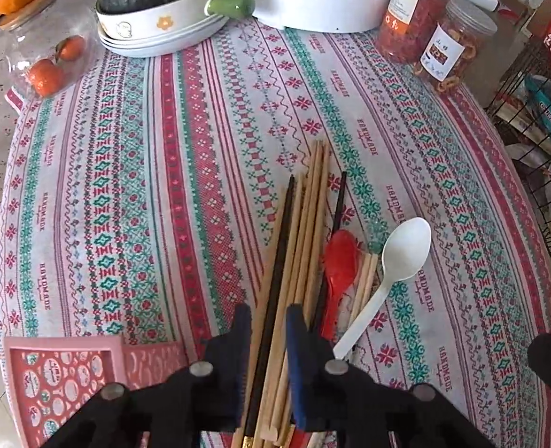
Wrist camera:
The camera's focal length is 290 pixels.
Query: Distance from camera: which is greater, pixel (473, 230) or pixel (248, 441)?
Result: pixel (473, 230)
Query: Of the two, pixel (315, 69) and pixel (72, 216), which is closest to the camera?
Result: pixel (72, 216)
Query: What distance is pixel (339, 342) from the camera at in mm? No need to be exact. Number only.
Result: 176
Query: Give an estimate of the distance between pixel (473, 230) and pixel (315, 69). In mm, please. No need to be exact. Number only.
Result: 223
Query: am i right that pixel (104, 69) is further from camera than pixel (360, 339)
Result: Yes.
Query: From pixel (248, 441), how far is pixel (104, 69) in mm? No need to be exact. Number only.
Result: 399
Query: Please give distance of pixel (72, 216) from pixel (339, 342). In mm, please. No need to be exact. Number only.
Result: 235
